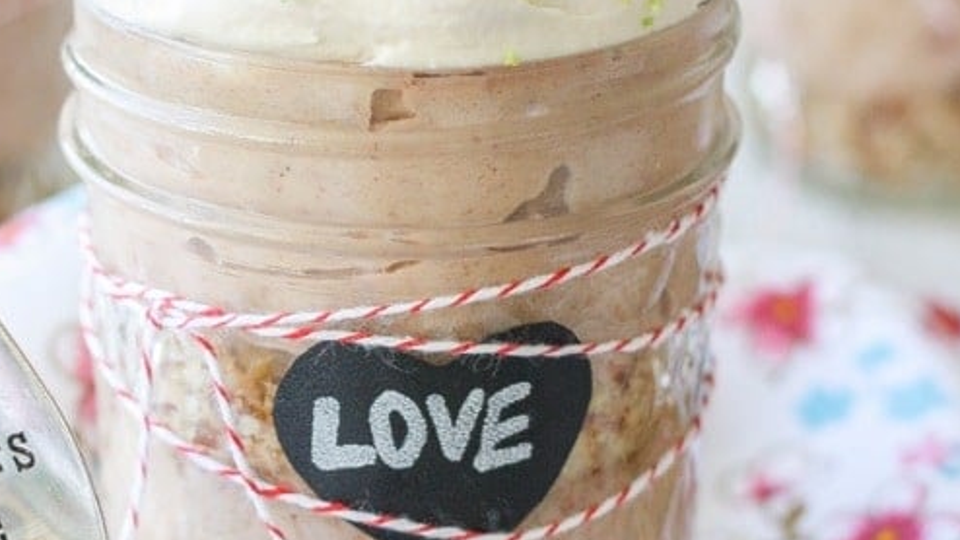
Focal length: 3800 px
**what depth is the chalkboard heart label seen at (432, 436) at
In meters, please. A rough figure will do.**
approx. 0.42 meters

